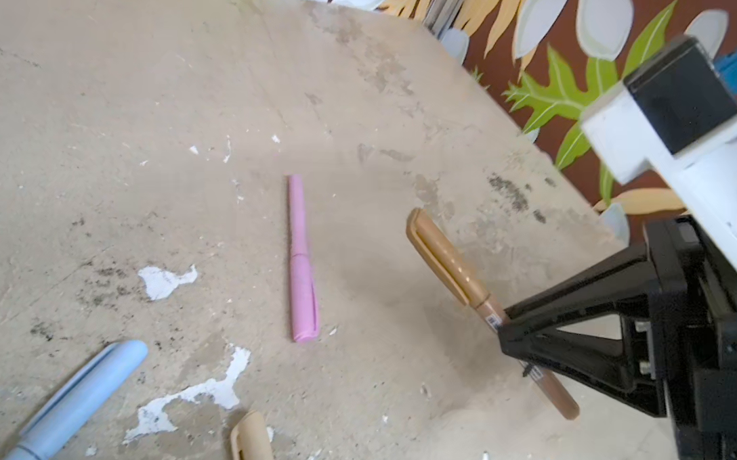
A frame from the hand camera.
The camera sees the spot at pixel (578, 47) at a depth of 26.0in.
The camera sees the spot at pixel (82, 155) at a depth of 11.5in.
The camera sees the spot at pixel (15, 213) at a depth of 9.8in.
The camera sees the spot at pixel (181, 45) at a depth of 16.2in.
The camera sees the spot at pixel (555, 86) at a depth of 27.3in.
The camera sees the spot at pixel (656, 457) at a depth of 13.6in.
